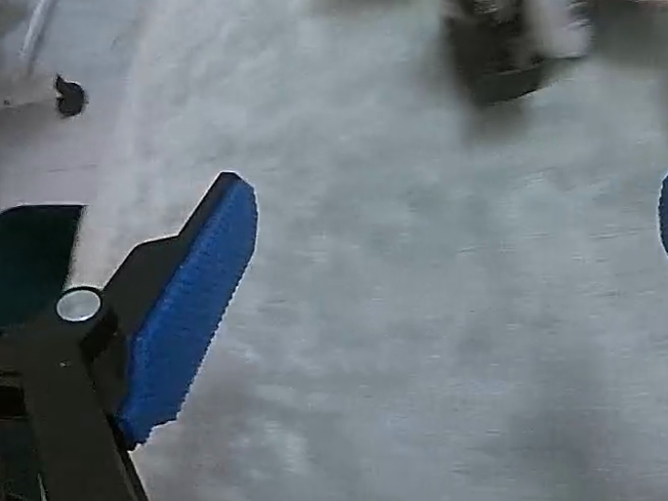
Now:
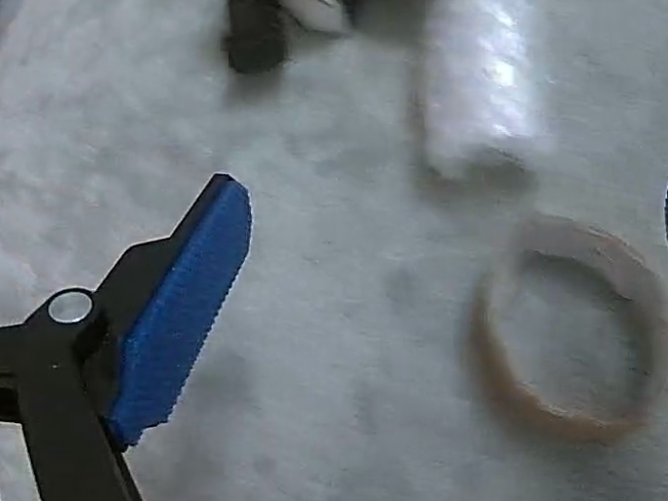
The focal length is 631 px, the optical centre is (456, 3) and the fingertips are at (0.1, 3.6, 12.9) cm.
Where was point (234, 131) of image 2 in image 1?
[487, 169]
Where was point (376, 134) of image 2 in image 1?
[650, 160]
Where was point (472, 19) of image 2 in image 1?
out of view
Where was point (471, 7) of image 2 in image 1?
out of view
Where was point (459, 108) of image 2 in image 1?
out of view
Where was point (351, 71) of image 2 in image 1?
[601, 96]
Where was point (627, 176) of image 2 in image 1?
out of view
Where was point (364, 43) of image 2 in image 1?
[605, 66]
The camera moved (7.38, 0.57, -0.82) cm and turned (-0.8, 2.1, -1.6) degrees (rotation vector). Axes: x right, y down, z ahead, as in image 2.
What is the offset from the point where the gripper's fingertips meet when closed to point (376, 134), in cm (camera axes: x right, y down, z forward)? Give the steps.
In image 1: (650, 160)
Lens distortion: significant, but it mostly cancels in the depth
Corrected for the turn = (650, 160) rotated by (0.8, -2.1, 1.6) degrees = (620, 154)
Parallax in x = 620 − 376 = 244 px
Pixels from centre = 620 − 456 = 164 px
Depth = (focal length × move right − pixels from centre × move ahead) / parallax = (631 × 7.38 − 164 × (-0.82)) / 244 = (4656.78 − (-134.48)) / 244 = 4791.26 / 244 = 19.6 cm
Right of the camera ≈ -2.6 cm
Down from the camera ≈ 4.2 cm
Offset = (right, down, depth) − fingertips = (-2.6, 4.2, 19.6) − (0.1, 3.6, 12.9) = (-2.7, 0.6, 6.7) cm
Would closing now pinch that exact spot? no
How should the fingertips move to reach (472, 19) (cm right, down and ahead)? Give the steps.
In image 1: out of view, so can't triangulate
Estimated depth ≈ 18.0 cm
Right of the camera = (x − centre x) × depth / focal length = (472 − 456) × 18.0 / 631 = 0.5 cm
Down from the camera = (y − centre y) × depth / focal length = (19 − 3) × 18.0 / 631 = 0.5 cm
Offset = (right, down, depth) − fingertips = (0.5, 0.5, 18.0) − (0.1, 3.6, 12.9) = (0.4, -3.1, 5.1) cm
Would closing now pinch that exact spot? no
